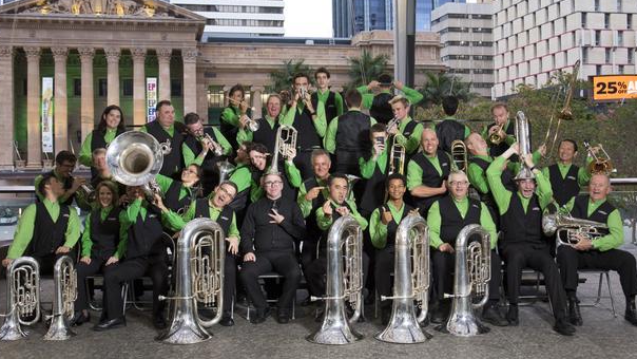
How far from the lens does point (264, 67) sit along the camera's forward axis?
186 feet

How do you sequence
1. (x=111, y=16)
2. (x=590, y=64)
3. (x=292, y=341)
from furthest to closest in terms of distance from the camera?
1. (x=590, y=64)
2. (x=111, y=16)
3. (x=292, y=341)

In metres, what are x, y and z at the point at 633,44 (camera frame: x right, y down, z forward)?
(34.01, -14.53, 75.71)

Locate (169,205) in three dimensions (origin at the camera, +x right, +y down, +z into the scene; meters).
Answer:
(-1.28, 0.22, 5.97)

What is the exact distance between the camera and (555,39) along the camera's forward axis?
77.6m

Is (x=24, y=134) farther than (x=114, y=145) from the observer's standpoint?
Yes

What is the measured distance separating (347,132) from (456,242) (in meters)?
1.86

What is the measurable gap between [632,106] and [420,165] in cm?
2650

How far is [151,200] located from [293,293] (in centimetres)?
137

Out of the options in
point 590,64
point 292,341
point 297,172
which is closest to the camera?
point 292,341

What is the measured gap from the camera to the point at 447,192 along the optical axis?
6.14 meters

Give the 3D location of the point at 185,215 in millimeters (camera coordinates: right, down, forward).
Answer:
(-1100, 300, 5728)

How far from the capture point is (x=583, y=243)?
5.56 m

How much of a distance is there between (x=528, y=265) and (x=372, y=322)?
1.33 metres

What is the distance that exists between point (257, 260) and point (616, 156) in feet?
80.9

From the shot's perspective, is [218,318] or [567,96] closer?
[218,318]

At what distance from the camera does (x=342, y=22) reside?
214ft

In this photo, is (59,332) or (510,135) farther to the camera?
(510,135)

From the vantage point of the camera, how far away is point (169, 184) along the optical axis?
6047mm

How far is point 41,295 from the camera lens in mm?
7173

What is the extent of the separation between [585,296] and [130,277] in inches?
172

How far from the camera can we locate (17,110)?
5560 cm

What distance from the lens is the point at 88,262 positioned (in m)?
5.63
